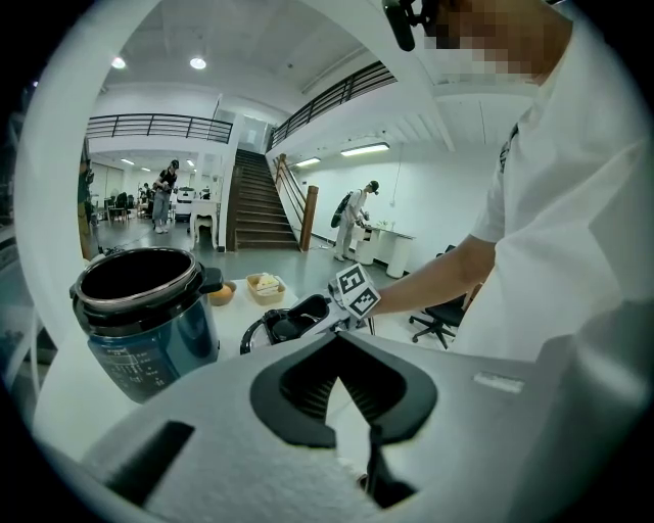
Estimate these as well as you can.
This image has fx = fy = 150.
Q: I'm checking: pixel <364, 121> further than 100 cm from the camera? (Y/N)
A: Y
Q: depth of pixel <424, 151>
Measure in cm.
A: 226.3 cm
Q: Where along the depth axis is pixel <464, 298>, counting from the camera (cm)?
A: 154.2 cm
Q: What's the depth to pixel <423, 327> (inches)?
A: 68.7 in
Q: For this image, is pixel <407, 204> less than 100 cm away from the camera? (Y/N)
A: N
